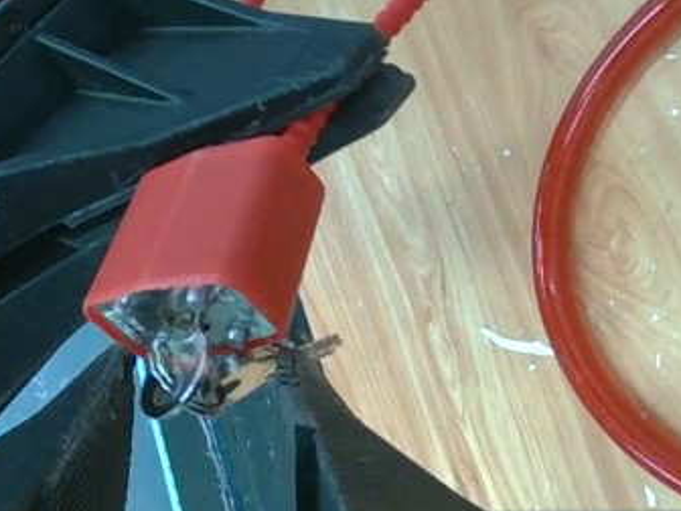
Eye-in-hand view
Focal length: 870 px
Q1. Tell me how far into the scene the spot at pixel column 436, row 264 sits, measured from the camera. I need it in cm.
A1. 37.5

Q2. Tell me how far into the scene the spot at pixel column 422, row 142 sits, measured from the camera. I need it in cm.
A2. 37.9

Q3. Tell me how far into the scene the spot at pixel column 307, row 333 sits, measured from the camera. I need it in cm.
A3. 45.2

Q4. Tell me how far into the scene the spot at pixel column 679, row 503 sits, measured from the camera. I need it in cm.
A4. 30.0

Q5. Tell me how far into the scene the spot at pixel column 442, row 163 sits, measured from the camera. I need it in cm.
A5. 37.1

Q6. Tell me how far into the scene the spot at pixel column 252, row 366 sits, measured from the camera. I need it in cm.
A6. 13.0

